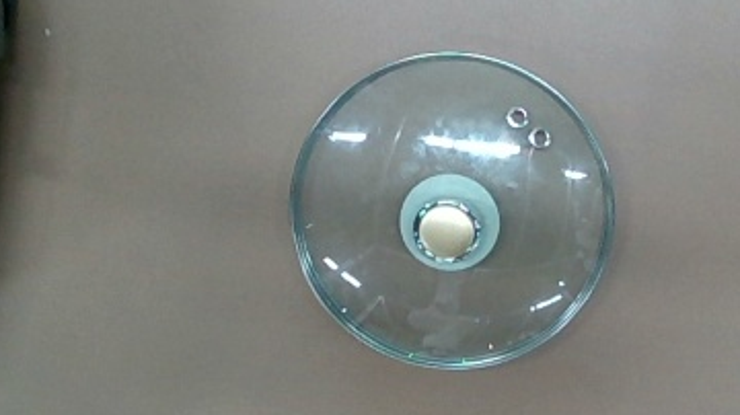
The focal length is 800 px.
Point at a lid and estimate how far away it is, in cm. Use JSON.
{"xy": [455, 210], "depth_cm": 54.1}
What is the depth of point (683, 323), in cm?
60.7
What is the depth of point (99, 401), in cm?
62.6
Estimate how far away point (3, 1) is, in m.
0.542
